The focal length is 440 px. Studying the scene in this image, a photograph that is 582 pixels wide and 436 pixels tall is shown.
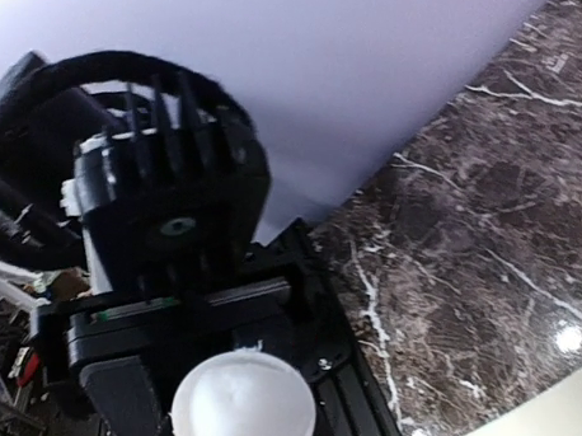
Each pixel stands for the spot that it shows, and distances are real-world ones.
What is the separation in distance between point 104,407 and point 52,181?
93mm

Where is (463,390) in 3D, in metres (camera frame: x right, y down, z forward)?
(0.165, 0.162, 0.371)

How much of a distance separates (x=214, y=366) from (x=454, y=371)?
1.280 ft

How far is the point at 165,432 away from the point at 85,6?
592mm

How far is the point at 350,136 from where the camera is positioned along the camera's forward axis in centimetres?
68.2

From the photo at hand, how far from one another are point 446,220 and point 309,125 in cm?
26.1

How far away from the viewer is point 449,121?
0.618 meters

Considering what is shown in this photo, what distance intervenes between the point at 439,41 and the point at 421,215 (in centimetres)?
30.0

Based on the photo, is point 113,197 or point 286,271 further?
point 286,271

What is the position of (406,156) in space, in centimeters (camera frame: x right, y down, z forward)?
(17.6, -9.1, 64.5)

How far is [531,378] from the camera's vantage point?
13.02 inches

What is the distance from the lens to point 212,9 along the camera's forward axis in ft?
1.788

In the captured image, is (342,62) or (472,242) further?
(342,62)

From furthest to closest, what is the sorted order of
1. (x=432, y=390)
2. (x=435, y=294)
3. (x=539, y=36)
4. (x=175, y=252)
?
(x=539, y=36)
(x=435, y=294)
(x=432, y=390)
(x=175, y=252)

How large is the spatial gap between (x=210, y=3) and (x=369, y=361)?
50.0cm

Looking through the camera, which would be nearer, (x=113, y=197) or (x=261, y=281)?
(x=113, y=197)

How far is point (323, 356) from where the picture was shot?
1.663 ft

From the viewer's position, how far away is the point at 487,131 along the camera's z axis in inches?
21.65

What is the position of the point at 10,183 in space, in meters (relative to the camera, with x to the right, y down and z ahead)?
(-0.111, -0.013, 0.149)

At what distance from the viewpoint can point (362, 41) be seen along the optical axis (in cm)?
61.3

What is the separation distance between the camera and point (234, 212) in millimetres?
86

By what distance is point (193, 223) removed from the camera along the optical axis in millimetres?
84

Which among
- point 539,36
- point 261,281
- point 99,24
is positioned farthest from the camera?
point 539,36
